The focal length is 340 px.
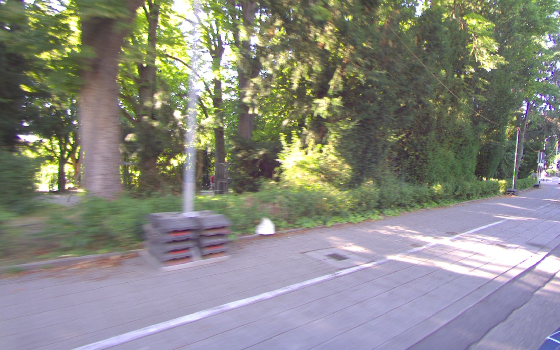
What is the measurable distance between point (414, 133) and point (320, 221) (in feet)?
22.0

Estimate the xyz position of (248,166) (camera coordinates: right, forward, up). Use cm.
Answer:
(-111, 1208, 29)

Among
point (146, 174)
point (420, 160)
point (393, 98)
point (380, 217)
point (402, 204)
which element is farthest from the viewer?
point (420, 160)

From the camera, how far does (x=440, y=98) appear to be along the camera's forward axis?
1251 centimetres

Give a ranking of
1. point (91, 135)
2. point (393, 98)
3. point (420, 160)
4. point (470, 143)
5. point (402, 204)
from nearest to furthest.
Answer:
1. point (91, 135)
2. point (393, 98)
3. point (402, 204)
4. point (420, 160)
5. point (470, 143)

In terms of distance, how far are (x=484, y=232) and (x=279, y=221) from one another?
173 inches

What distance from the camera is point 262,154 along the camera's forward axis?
11.3 meters

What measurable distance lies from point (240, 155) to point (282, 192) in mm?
4580

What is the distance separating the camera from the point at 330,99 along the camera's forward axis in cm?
766

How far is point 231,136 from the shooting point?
40.9 ft

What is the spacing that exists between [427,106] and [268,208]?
26.0 ft

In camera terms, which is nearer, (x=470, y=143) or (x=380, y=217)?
(x=380, y=217)

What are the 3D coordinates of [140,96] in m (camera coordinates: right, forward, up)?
(-3.57, 8.68, 1.94)

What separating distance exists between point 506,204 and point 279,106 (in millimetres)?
9287

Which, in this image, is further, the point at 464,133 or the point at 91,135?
the point at 464,133

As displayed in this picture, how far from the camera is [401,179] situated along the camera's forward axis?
34.1 feet

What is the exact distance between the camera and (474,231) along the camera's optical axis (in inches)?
281

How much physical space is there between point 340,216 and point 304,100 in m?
3.40

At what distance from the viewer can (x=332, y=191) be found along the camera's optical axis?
7418 millimetres

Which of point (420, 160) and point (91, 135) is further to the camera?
point (420, 160)

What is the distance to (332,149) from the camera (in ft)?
27.0

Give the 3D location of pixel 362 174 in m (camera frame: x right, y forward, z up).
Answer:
(2.28, 9.23, 0.00)

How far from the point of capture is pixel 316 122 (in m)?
9.62
